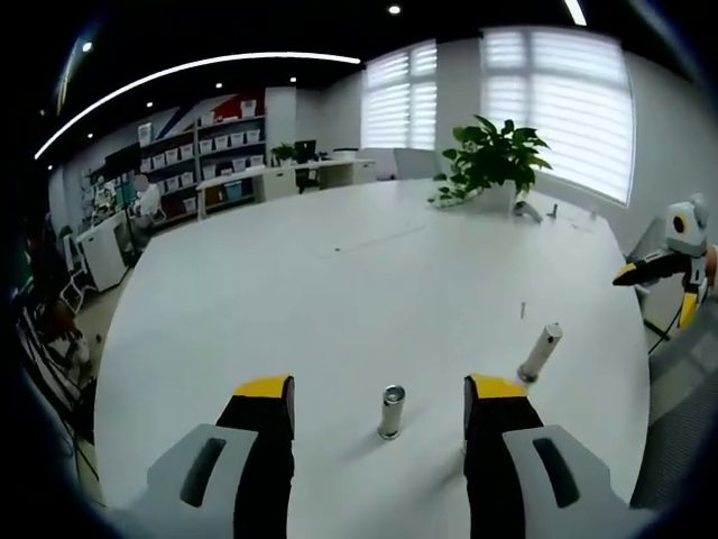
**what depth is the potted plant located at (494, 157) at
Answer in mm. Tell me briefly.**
About 676 mm from the camera.

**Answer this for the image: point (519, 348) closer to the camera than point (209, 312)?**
Yes.

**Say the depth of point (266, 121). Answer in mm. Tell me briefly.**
It's about 3663 mm away.

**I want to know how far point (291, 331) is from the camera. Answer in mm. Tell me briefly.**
It's roughly 258 mm from the lens.

